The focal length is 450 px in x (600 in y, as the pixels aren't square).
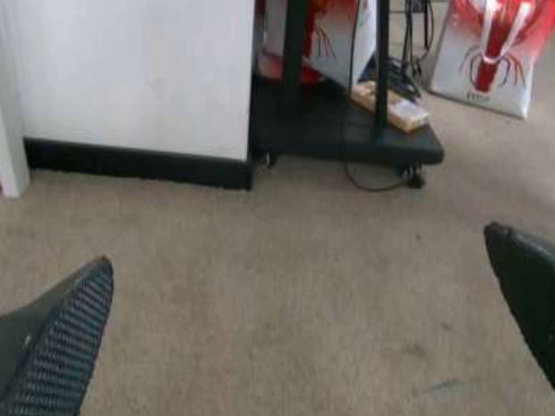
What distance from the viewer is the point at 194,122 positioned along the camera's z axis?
0.840 meters

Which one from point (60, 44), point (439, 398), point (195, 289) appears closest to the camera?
point (439, 398)

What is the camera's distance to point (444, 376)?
2.040ft

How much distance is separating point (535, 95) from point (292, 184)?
1039 mm

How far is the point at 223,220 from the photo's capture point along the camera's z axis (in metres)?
0.812

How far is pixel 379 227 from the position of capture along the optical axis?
86.0 cm

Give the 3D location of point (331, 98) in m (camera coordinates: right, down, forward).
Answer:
(0.127, -0.189, 1.056)

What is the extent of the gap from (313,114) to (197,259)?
0.400m

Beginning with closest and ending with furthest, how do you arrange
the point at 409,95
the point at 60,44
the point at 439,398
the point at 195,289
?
the point at 439,398 < the point at 195,289 < the point at 60,44 < the point at 409,95

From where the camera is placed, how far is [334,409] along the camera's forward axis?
561 mm

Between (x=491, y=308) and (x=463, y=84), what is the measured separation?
0.767m

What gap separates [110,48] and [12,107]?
0.599 feet

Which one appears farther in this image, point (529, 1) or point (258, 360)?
point (529, 1)

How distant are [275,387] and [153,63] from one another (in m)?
0.478

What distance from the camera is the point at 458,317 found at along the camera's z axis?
712 mm

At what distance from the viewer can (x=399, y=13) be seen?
2027 millimetres

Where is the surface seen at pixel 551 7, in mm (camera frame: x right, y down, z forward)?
(734, -401, 1233)

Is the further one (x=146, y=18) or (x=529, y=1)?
(x=529, y=1)

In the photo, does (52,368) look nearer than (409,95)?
Yes

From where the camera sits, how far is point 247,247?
76.9 cm

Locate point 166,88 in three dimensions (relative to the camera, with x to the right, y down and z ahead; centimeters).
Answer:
(-20.1, -16.1, 81.1)

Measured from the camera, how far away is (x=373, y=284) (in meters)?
0.740
